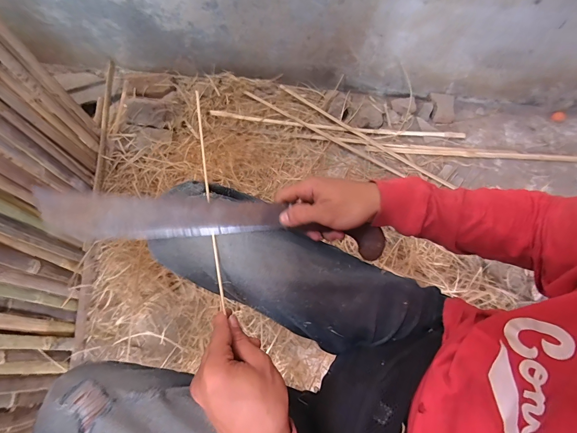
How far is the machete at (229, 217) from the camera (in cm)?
37.8
